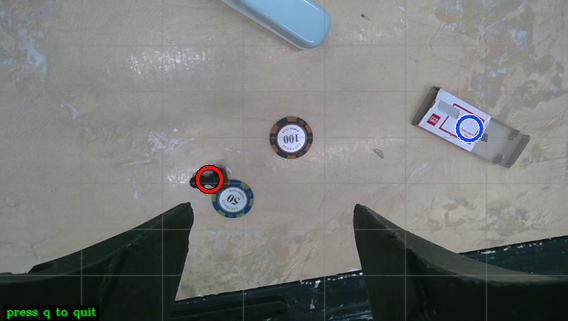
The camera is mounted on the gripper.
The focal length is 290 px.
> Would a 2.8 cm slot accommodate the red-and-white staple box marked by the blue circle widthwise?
No
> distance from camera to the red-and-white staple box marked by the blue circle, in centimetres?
27.7 cm
